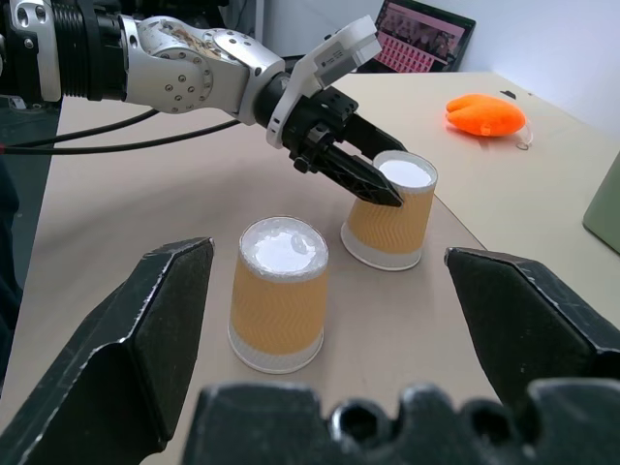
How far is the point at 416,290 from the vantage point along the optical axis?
12.70 inches

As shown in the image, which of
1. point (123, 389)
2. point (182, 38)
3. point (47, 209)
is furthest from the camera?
point (47, 209)

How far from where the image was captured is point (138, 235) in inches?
12.97

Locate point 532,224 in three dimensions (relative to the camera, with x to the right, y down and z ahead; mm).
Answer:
(243, -8, 417)

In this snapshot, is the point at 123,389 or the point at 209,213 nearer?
the point at 123,389

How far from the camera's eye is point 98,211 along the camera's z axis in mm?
346

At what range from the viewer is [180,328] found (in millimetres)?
75

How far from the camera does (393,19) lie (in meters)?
1.007

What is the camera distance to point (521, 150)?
554 millimetres

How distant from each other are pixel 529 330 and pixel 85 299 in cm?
28.9

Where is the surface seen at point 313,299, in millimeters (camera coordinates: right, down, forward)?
(3, 40, 226)

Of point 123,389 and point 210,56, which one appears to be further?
point 210,56

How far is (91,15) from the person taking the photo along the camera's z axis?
24.2cm

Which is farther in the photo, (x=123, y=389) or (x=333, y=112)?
(x=333, y=112)

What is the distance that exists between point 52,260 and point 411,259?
11.51 inches

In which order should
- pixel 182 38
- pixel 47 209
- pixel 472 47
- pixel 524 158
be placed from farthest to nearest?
1. pixel 472 47
2. pixel 524 158
3. pixel 47 209
4. pixel 182 38

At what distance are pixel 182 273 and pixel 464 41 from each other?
97.8 centimetres

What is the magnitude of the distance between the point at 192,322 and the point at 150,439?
2.3cm

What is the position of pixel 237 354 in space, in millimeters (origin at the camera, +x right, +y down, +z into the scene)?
(-46, 82, 257)

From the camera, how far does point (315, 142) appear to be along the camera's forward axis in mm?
287

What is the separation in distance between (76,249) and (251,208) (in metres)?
0.152

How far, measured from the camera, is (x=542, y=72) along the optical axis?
73.1 cm
